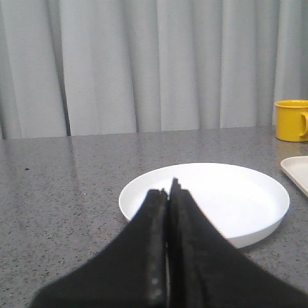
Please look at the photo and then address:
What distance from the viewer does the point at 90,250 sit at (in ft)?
0.996

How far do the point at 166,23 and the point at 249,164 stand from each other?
0.353 meters

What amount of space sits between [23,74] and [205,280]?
2.377ft

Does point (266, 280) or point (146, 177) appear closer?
point (266, 280)

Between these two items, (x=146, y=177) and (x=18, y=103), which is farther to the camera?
(x=18, y=103)

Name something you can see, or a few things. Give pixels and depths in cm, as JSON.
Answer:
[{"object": "white plate", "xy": [221, 199], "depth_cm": 37.8}]

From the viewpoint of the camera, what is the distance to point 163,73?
682 mm

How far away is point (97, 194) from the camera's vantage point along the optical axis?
42.1 cm

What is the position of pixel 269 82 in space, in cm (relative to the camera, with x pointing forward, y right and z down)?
(69.5, 26.2, -16.0)

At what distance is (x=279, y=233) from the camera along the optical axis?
1.002ft

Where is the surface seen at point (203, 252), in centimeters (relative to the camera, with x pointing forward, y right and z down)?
(7.6, 1.2, 2.3)

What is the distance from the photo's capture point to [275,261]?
10.46 inches

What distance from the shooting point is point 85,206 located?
391 millimetres

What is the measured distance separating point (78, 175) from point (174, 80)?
31.6 centimetres

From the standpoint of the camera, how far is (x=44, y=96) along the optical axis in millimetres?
713

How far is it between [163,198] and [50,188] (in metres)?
0.371

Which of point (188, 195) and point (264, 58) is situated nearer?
point (188, 195)

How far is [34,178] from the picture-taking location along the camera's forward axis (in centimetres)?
50.0
